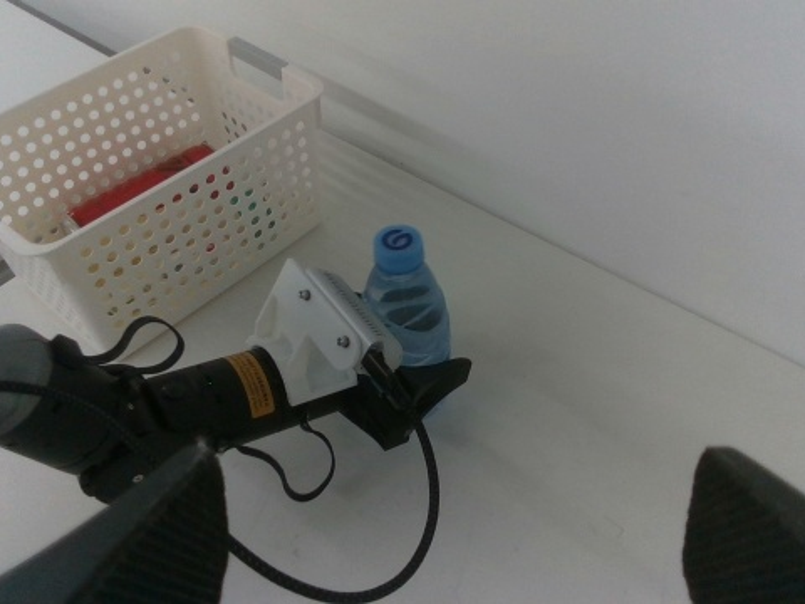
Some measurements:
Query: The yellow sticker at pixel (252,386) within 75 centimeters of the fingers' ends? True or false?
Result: true
